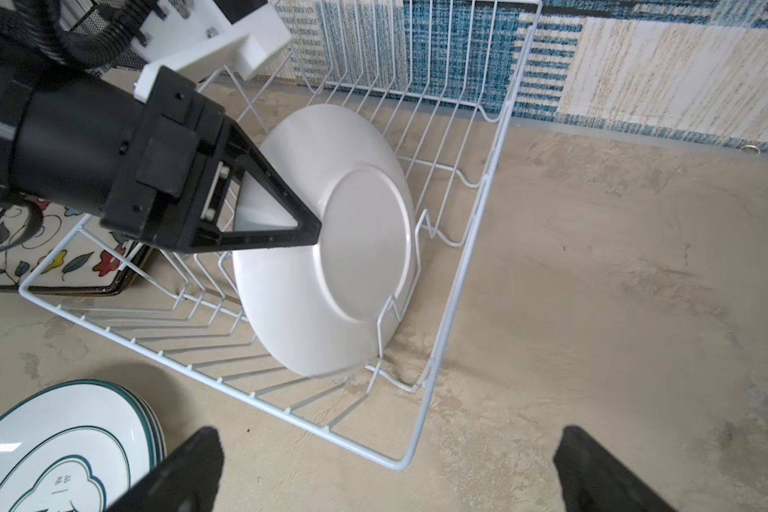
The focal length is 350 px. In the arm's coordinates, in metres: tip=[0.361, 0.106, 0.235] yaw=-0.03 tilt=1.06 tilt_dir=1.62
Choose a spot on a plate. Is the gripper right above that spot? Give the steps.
Plate: at (331, 281)
Where the gripper would land: (426, 486)
Offset right in the picture: about -0.054 m
Offset up in the picture: about 0.105 m
Picture right, in the arm's axes = (cos(yaw), sin(yaw)) = (cos(-0.03), sin(-0.03)) = (1.000, -0.030)
Picture up, in the arm's axes = (-sin(yaw), cos(yaw)) = (0.030, 1.000)
Move = offset right * picture right + offset up * picture up = -0.054 * (1.000, -0.030) + 0.105 * (0.030, 1.000) = (-0.051, 0.107) m
Goal = tip + move = (0.361, 0.106) + (-0.051, 0.107) = (0.310, 0.213) m
Distance to move = sqrt((-0.051)^2 + 0.107^2) = 0.119 m
Lined up (within 0.02 m)? 0.119 >= 0.02, so no
